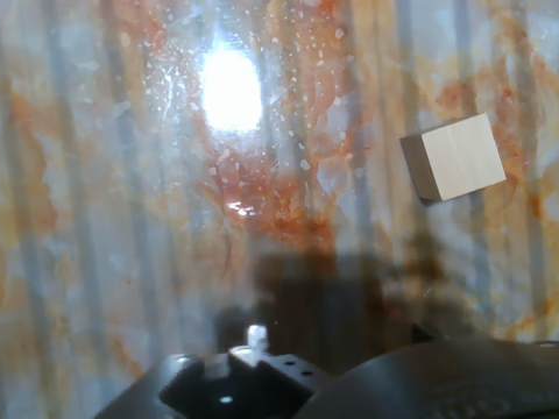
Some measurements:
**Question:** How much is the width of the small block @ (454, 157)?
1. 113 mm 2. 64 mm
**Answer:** 2. 64 mm

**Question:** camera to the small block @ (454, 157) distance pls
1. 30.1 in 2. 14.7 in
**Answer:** 2. 14.7 in

